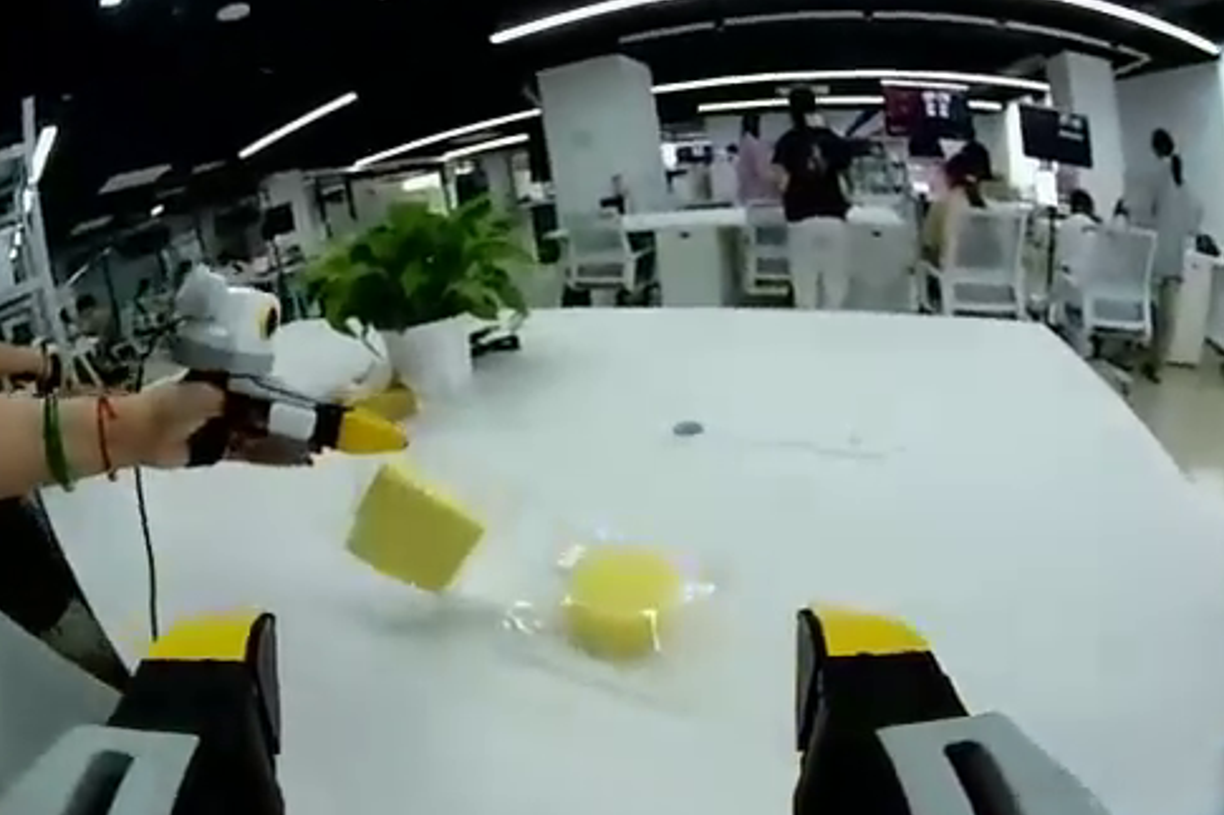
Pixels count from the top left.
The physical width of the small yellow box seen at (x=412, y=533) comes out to 86 millimetres.
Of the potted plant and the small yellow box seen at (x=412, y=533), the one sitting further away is the potted plant.
